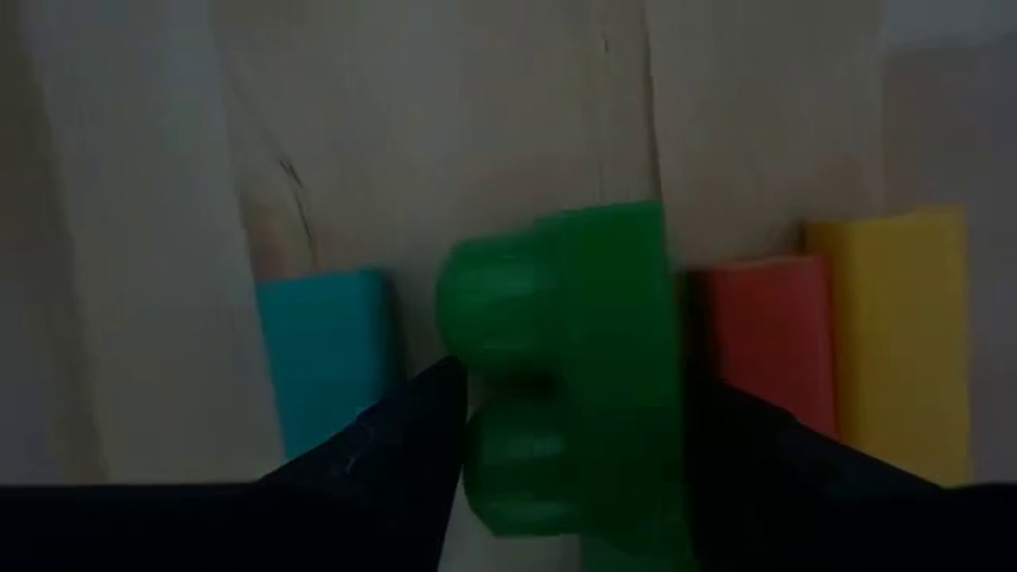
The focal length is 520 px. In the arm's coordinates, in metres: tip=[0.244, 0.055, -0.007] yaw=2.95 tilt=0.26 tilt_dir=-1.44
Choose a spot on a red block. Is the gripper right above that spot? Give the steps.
Red block: pixel (771, 350)
Going straight down, the gripper lands at: (563, 377)
Gap right in the picture: about 0.040 m
Gap up in the picture: about 0.009 m
Picture right, in the arm's axes = (cos(yaw), sin(yaw)) = (cos(2.95), sin(2.95)) = (-0.982, 0.190)
Picture up, in the arm's axes = (-sin(yaw), cos(yaw)) = (-0.190, -0.982)
Move = gap right * picture right + gap up * picture up = 0.040 * (-0.982, 0.190) + 0.009 * (-0.190, -0.982) = (-0.041, -0.001) m
Goal = tip + move = (0.244, 0.055) + (-0.041, -0.001) = (0.203, 0.054) m
Distance to move = sqrt((-0.041)^2 + (-0.001)^2) = 0.041 m
Lined up (within 0.02 m)? 0.041 >= 0.02, so no
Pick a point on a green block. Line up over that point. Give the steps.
Green block: pixel (564, 374)
Going straight down, the gripper lands at: (563, 377)
Gap right in the picture: about 0.000 m
Gap up in the picture: about 0.007 m
Picture right, in the arm's axes = (cos(yaw), sin(yaw)) = (cos(2.95), sin(2.95)) = (-0.982, 0.190)
Picture up, in the arm's axes = (-sin(yaw), cos(yaw)) = (-0.190, -0.982)
Move = gap right * picture right + gap up * picture up = 0.000 * (-0.982, 0.190) + 0.007 * (-0.190, -0.982) = (-0.001, -0.007) m
Goal = tip + move = (0.244, 0.055) + (-0.001, -0.007) = (0.243, 0.048) m
Distance to move = sqrt((-0.001)^2 + (-0.007)^2) = 0.007 m
Lined up before the move (within 0.02 m)? 0.007 < 0.02, so yes
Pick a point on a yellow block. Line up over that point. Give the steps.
Yellow block: pixel (890, 334)
Going straight down, the gripper lands at: (563, 377)
Gap right in the picture: about 0.064 m
Gap up in the picture: about 0.011 m
Picture right, in the arm's axes = (cos(yaw), sin(yaw)) = (cos(2.95), sin(2.95)) = (-0.982, 0.190)
Picture up, in the arm's axes = (-sin(yaw), cos(yaw)) = (-0.190, -0.982)
Move = gap right * picture right + gap up * picture up = 0.064 * (-0.982, 0.190) + 0.011 * (-0.190, -0.982) = (-0.065, 0.001) m
Goal = tip + move = (0.244, 0.055) + (-0.065, 0.001) = (0.179, 0.056) m
Distance to move = sqrt((-0.065)^2 + 0.001^2) = 0.065 m
Lined up before the move (within 0.02 m)? 0.065 >= 0.02, so no
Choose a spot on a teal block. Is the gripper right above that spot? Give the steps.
Teal block: pixel (328, 358)
Going straight down, the gripper lands at: (563, 377)
Gap right in the picture: about -0.047 m
Gap up in the picture: about 0.006 m
Picture right, in the arm's axes = (cos(yaw), sin(yaw)) = (cos(2.95), sin(2.95)) = (-0.982, 0.190)
Picture up, in the arm's axes = (-sin(yaw), cos(yaw)) = (-0.190, -0.982)
Move = gap right * picture right + gap up * picture up = -0.047 * (-0.982, 0.190) + 0.006 * (-0.190, -0.982) = (0.045, -0.015) m
Goal = tip + move = (0.244, 0.055) + (0.045, -0.015) = (0.289, 0.040) m
Distance to move = sqrt(0.045^2 + (-0.015)^2) = 0.047 m
Lined up (within 0.02 m)? 0.047 >= 0.02, so no
